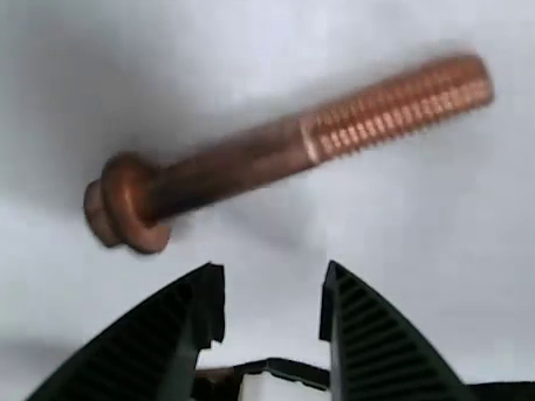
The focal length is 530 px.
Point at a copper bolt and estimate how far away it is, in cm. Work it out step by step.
Position in the image: (287, 154)
Opposite edges: (89, 225), (470, 54)
Size in the image = √((470 - 89)² + (225 - 54)²) = 418 px
True size ≈ 9.4 cm
Depth = focal length × true size / size in the image = 530 × 9.4 / 418 = 11.9 cm
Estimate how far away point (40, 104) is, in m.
0.114
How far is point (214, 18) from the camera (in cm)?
9.6
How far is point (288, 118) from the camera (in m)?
0.114
